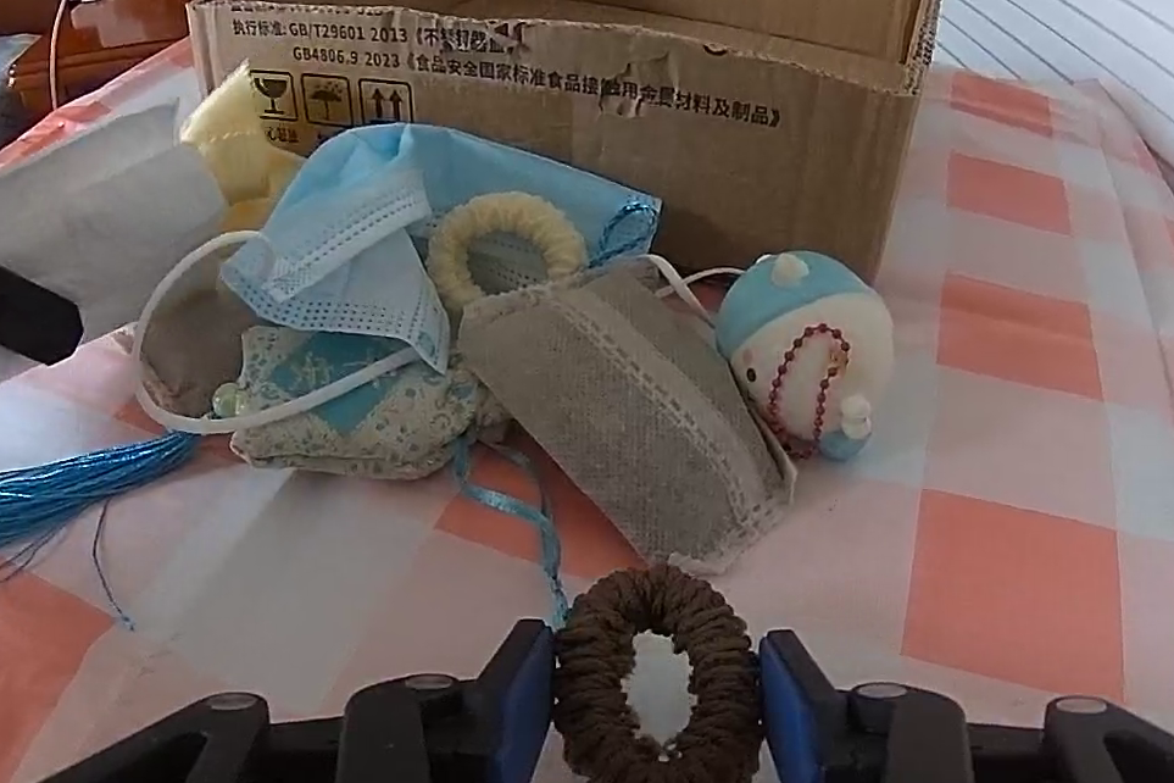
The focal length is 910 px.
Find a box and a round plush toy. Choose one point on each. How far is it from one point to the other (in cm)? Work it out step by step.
Box: pixel (739, 70), depth ≈ 23.7 cm
Round plush toy: pixel (800, 329), depth ≈ 21.6 cm
Difference in the image plane ≈ 7.6 cm
Depth difference = 23.7 - 21.6 = 2.1 cm
Total distance = sqrt(difference in the image plane^2 + depth difference^2) = sqrt(7.6^2 + 2.1^2) = 7.9 cm
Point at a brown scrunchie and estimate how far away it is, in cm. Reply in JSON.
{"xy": [685, 781], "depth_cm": 13.4}
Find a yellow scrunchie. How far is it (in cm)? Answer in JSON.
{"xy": [516, 214], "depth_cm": 24.7}
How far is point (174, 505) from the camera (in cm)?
20.3
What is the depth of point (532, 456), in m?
0.23
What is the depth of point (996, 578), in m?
0.21
